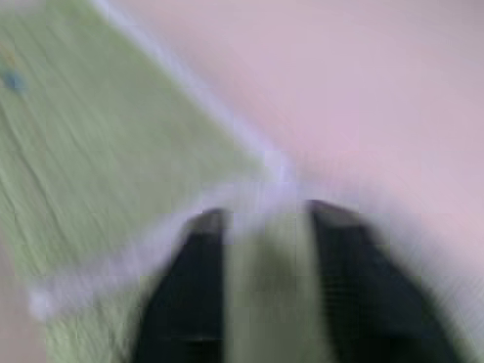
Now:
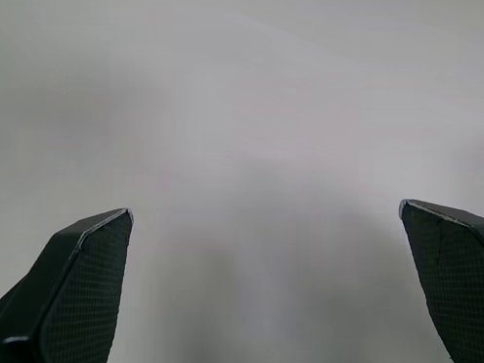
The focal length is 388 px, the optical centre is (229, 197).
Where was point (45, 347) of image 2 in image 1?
on the gripper
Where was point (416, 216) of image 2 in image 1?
on the gripper
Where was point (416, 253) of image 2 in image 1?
on the gripper
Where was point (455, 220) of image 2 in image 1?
on the gripper
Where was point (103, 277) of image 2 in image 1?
on the gripper
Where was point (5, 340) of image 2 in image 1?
on the gripper
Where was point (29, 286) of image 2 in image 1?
on the gripper
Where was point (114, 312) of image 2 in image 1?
on the gripper
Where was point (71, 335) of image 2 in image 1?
on the gripper
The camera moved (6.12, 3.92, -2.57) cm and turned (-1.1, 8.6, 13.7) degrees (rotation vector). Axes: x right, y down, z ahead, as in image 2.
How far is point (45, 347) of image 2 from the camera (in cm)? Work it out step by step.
In image 1: it moves with the camera, so can't triangulate
Estimated depth ~ 5.8 cm
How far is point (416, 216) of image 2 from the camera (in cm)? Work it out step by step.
In image 1: it moves with the camera, so can't triangulate
Estimated depth ~ 9.3 cm
